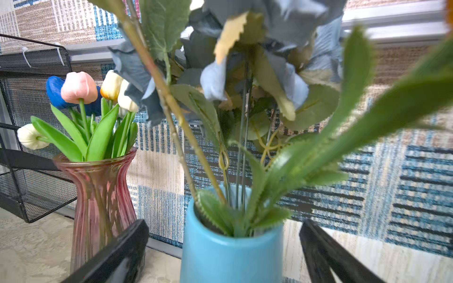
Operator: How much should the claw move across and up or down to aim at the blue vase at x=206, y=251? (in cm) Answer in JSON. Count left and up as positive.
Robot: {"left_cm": 1.0, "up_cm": -1.7}
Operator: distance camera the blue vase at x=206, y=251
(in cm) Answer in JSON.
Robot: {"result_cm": 10.0}
